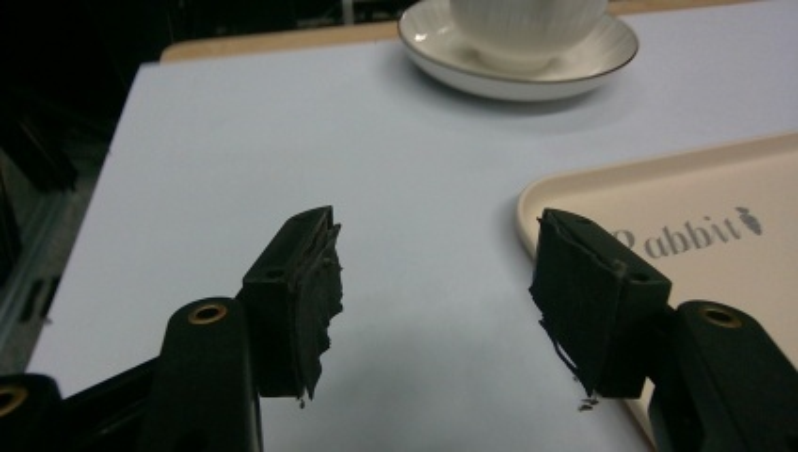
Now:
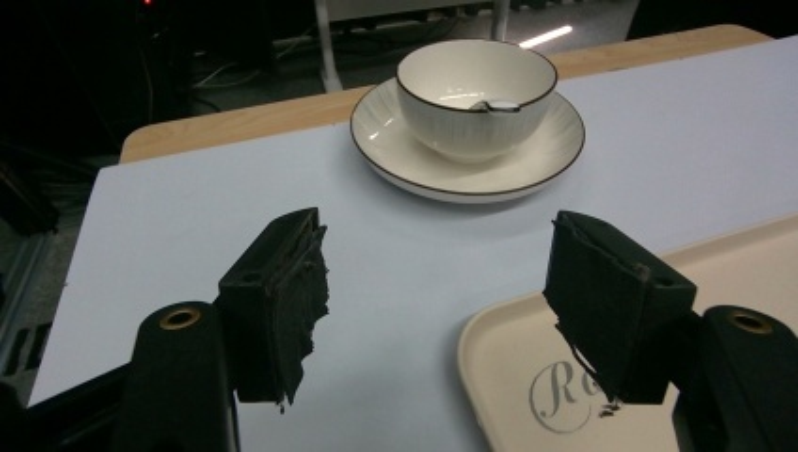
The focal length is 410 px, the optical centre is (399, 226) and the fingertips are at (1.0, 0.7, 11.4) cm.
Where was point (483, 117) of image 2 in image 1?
[540, 3]
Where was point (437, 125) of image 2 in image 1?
[492, 13]
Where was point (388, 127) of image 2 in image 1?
[435, 37]
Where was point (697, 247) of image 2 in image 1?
[743, 145]
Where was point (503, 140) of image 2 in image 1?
[559, 33]
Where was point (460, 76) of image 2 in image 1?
out of view
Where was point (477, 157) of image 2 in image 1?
[531, 59]
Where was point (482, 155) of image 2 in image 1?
[537, 56]
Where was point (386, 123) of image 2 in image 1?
[436, 33]
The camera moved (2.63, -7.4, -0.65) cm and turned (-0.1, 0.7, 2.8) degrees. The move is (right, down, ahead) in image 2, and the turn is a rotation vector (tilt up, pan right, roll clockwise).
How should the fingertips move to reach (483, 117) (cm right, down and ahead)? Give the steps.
In image 1: (540, 3)
Lens distortion: small
Corrected for the turn = (540, 3) rotated by (0.1, -0.7, -2.8) degrees = (524, -4)
Parallax in y = -4 - 117 = -121 px
Pixels from centre = -4 - 226 = -230 px
Depth = (focal length · move down - pixels from centre · move ahead) / parallax = (410 · (-7.4) - (-230) · (-0.65)) / (-121) = (-3034 - 149.5) / (-121) = -3183.5 / (-121) = 26.3 cm
Right of the camera = (x - centre x) · depth / focal length = (483 - 399) · 26.3 / 410 = 5.4 cm
Down from the camera = (y - centre y) · depth / focal length = (117 - 226) · 26.3 / 410 = -7.0 cm
From the fingertips = (right, down, depth) - fingertips = (5.4, -7.0, 26.3) - (1.0, 0.7, 11.4) = (4.4, -7.7, 14.9) cm
Between the fingers? no
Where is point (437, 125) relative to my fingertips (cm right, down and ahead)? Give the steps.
In image 1: (492, 13)
Lens distortion: small
Corrected for the turn = (492, 13) rotated by (0.1, -0.7, -2.8) degrees = (476, 8)
Parallax in y = 8 - 125 = -117 px
Pixels from centre = 8 - 226 = -218 px
Depth = (focal length · move down - pixels from centre · move ahead) / parallax = (410 · (-7.4) - (-218) · (-0.65)) / (-117) = (-3034 - 141.7) / (-117) = -3175.7 / (-117) = 27.1 cm
Right of the camera = (x - centre x) · depth / focal length = (437 - 399) · 27.1 / 410 = 2.5 cm
Down from the camera = (y - centre y) · depth / focal length = (125 - 226) · 27.1 / 410 = -6.7 cm
From the fingertips = (right, down, depth) - fingertips = (2.5, -6.7, 27.1) - (1.0, 0.7, 11.4) = (1.5, -7.4, 15.7) cm
Between the fingers? no
